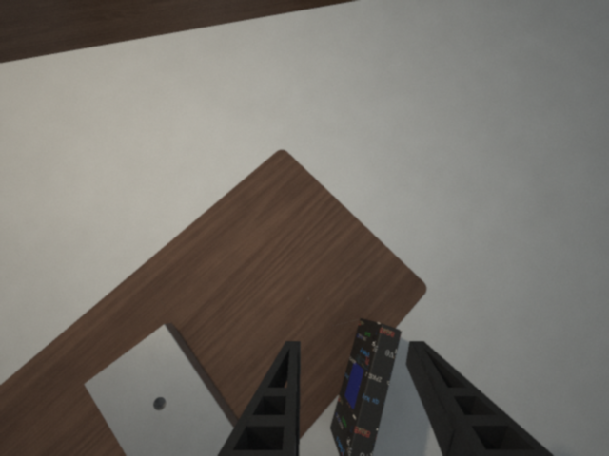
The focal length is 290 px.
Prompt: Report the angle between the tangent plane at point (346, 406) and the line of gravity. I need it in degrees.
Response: 0 deg

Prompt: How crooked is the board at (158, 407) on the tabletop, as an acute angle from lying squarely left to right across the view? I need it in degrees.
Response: 52 deg

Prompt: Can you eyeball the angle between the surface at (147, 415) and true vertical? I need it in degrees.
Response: 90 deg

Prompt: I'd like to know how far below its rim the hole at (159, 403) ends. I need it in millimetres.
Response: 10 mm

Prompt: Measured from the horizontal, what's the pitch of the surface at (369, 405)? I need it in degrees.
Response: 0 deg

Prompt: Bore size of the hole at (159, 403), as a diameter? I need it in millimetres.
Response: 10 mm

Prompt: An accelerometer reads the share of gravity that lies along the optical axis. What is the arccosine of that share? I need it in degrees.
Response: 14 deg

